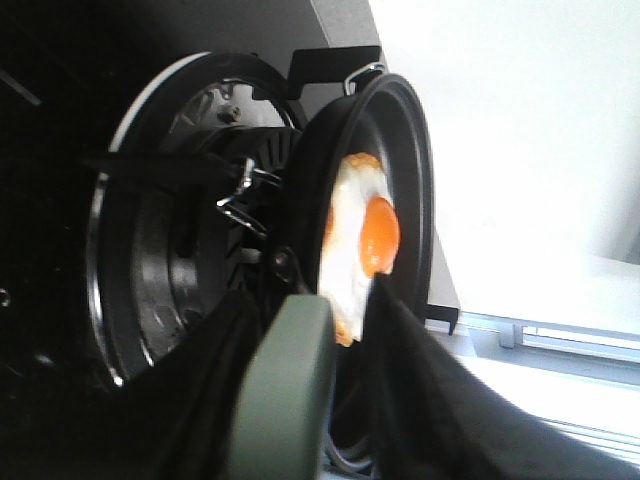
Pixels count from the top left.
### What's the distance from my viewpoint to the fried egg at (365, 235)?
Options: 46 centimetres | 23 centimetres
23 centimetres

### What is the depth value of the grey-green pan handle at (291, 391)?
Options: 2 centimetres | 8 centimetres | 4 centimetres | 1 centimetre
8 centimetres

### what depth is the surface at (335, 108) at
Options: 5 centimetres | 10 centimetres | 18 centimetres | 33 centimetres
18 centimetres

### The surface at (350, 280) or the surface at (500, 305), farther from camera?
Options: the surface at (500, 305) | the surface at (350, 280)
the surface at (500, 305)

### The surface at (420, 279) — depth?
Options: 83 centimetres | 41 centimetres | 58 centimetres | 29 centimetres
29 centimetres

